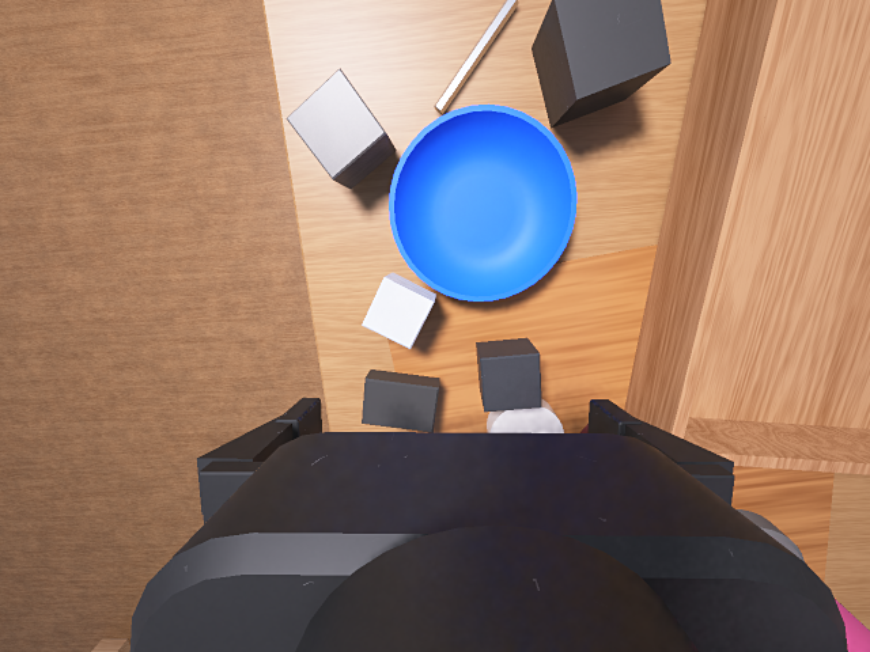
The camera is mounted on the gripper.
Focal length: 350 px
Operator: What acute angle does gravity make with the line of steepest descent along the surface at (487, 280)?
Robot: 47 deg
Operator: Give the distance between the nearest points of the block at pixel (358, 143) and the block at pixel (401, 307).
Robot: 6 cm
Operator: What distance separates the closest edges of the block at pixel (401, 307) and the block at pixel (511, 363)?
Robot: 4 cm
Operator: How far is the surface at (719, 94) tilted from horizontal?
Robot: 90 deg
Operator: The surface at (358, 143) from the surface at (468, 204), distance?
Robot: 7 cm
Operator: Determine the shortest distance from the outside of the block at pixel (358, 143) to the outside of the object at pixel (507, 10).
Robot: 3 cm
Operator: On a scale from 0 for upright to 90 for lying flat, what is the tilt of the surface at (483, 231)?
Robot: 90 deg
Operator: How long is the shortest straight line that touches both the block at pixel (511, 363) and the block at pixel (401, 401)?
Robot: 3 cm
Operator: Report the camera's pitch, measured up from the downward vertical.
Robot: 14 deg
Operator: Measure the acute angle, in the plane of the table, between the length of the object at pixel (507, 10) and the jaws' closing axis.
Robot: 52 deg
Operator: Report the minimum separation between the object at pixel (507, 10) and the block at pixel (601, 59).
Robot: 2 cm
